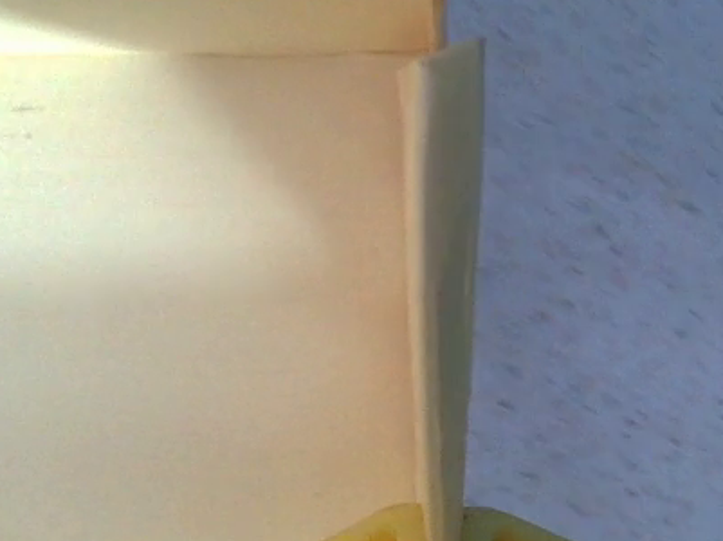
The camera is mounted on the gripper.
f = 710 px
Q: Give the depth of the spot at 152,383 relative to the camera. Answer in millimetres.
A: 96 mm.
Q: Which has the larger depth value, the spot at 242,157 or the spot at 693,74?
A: The spot at 693,74.
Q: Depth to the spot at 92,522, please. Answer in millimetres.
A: 101 mm.
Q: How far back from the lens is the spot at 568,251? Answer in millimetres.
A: 217 mm.
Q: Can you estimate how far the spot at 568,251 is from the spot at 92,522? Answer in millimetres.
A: 160 mm.
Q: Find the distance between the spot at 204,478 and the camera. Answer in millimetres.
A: 101 mm.
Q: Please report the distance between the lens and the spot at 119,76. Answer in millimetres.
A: 86 mm.
